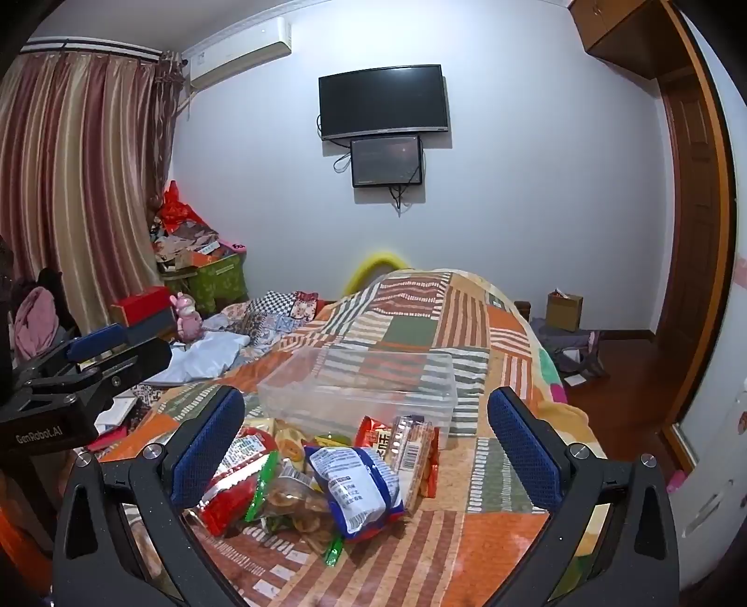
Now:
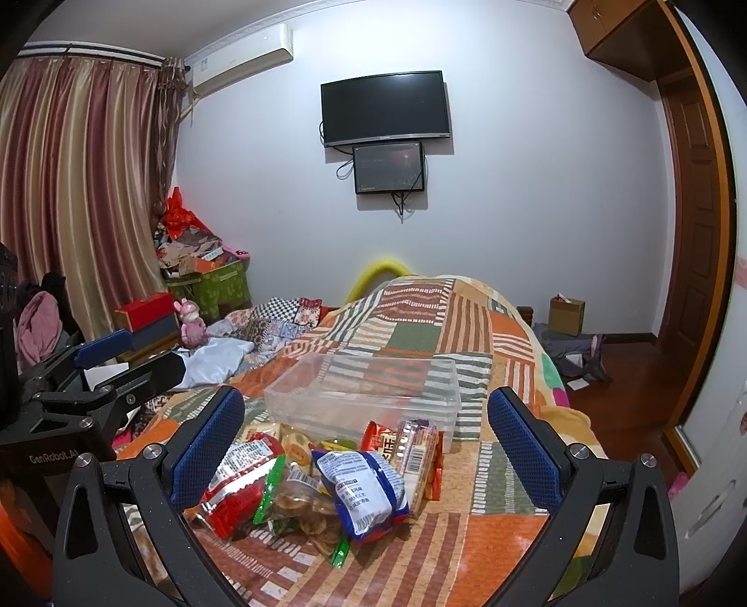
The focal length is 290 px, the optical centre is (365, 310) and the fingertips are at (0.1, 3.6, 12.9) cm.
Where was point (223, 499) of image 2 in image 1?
[215, 496]
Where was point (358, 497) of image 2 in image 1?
[351, 495]
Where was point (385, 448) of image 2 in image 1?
[380, 444]
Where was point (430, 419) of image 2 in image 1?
[425, 414]
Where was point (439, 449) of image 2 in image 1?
[434, 446]
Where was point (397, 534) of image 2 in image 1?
[392, 532]
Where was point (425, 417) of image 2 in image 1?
[421, 413]
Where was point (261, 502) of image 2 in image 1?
[253, 499]
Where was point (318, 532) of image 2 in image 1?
[311, 529]
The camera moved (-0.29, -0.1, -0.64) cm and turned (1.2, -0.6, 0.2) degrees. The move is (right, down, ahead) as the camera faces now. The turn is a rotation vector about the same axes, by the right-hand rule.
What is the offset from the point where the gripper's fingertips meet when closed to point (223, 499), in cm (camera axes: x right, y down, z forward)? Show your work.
Same point in image 1: (215, 496)
Lens distortion: too large to triangulate
Depth ~ 20.9 cm
Right of the camera ~ -13.7 cm
Down from the camera ~ 18.2 cm
From the fingertips = (right, down, depth) - fingertips = (-13.7, 18.2, 20.9) - (0.1, 3.6, 12.9) = (-13.8, 14.6, 8.0) cm
Would the fingertips close on that exact spot? no
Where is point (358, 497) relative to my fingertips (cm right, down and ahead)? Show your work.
Same point in image 1: (351, 495)
Lens distortion: too large to triangulate
Depth ~ 20.1 cm
Right of the camera ~ -0.6 cm
Down from the camera ~ 15.3 cm
From the fingertips = (right, down, depth) - fingertips = (-0.6, 15.3, 20.1) - (0.1, 3.6, 12.9) = (-0.7, 11.7, 7.2) cm
Would the fingertips close on that exact spot? no
